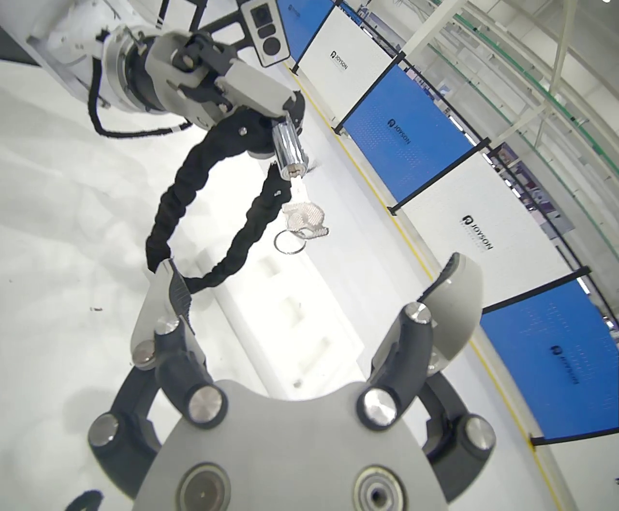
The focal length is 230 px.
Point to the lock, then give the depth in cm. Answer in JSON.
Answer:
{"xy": [289, 146], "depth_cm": 15.5}

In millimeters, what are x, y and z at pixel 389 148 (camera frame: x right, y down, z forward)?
(1190, -1294, 3049)

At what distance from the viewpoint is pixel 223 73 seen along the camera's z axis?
0.502 ft

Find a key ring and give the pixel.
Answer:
[289,242]

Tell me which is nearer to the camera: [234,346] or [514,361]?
[234,346]

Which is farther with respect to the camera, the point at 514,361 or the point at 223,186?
the point at 514,361

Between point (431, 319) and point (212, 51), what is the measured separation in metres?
0.201

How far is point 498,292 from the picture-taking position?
2309 millimetres

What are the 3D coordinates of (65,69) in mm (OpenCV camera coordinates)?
(-235, -176, 208)

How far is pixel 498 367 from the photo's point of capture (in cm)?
231.8

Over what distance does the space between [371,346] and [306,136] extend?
2085mm

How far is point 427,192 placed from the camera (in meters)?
2.856

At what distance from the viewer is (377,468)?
47 millimetres

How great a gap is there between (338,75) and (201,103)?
12.649 ft

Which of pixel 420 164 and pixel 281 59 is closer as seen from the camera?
pixel 281 59

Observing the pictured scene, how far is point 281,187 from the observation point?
0.199 metres

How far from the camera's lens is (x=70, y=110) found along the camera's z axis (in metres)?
0.380

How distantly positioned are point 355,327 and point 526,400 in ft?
8.011

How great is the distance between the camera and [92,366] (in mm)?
244
